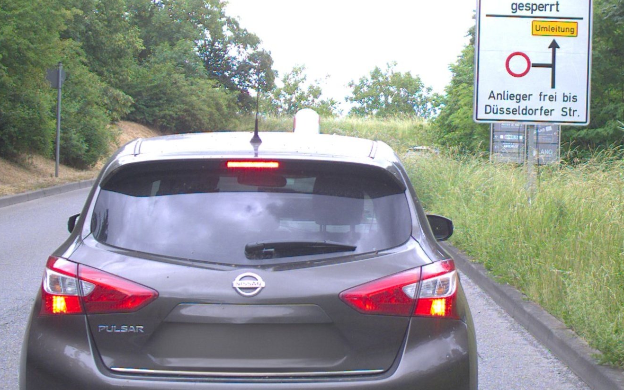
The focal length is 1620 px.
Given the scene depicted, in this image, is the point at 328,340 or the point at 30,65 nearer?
the point at 328,340

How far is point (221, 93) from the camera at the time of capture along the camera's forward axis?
239 feet

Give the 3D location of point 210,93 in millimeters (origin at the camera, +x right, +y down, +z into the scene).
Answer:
(-4482, -4460, 71916)

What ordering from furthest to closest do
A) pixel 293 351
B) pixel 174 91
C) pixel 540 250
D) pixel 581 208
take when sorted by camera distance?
pixel 174 91 > pixel 581 208 > pixel 540 250 > pixel 293 351

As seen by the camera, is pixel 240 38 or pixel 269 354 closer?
pixel 269 354

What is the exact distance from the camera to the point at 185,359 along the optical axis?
577 cm

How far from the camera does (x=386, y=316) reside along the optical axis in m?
5.90

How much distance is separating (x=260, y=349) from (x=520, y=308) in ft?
28.0

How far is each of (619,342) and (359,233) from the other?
4.23 meters

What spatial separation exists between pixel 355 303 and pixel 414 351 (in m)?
0.28

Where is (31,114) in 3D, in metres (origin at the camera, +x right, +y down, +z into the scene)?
(-7.18, -2.05, 41.68)

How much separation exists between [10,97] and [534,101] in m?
16.0

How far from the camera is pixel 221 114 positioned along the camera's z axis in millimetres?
72968

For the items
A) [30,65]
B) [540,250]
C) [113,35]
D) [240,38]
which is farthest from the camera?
[240,38]

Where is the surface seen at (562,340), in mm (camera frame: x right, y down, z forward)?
(1790, 1035, 11596)

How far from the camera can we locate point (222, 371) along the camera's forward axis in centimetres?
574

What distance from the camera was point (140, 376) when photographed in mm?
5863

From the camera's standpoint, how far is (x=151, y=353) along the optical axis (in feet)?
19.2

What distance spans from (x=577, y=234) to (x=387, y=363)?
304 inches

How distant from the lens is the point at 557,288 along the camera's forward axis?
1344 centimetres

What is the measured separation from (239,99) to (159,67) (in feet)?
13.4

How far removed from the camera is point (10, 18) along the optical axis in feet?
114

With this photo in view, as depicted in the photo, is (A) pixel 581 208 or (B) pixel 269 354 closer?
(B) pixel 269 354
